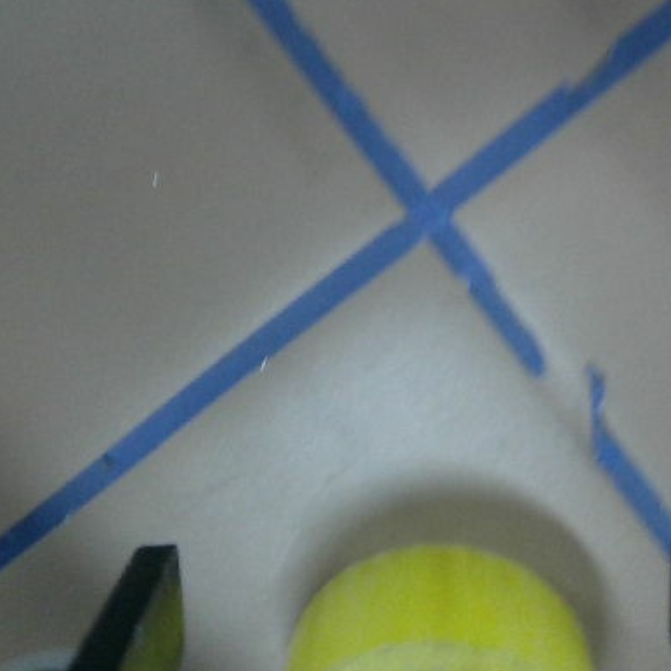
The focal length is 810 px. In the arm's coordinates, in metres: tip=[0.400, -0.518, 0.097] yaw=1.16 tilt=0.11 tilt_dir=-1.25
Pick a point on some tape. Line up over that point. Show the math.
Tape: at (437, 614)
Going straight down, the gripper lands at: (425, 392)
Error right in the image ≈ 0.004 m
Error up in the image ≈ -0.061 m
Image right, in the arm's axes = (cos(yaw), sin(yaw)) = (cos(1.16), sin(1.16)) = (0.399, 0.917)
Image up, in the arm's axes = (-sin(yaw), cos(yaw)) = (-0.917, 0.399)
Move = error right · image right + error up · image up = 0.004 · (0.399, 0.917) + (-0.061) · (-0.917, 0.399) = (0.058, -0.021) m
New position = tip + move = (0.400, -0.518) + (0.058, -0.021) = (0.458, -0.539) m
Length of the move = √(0.058² + (-0.021)²) = 0.062 m
Lined up before moving (within 0.02 m)? 0.062 ≥ 0.02, so no
